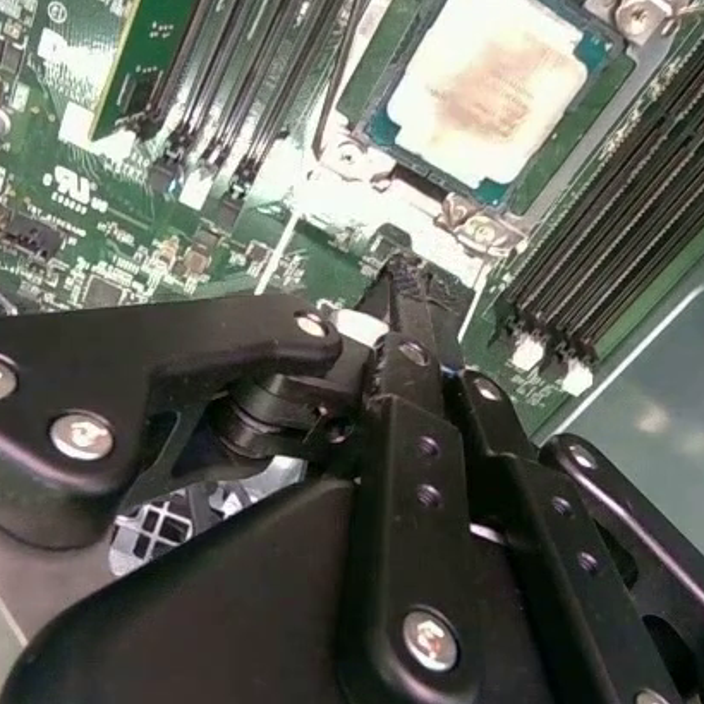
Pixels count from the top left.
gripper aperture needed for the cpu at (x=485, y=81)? I'd estimate 4.3 centimeters.
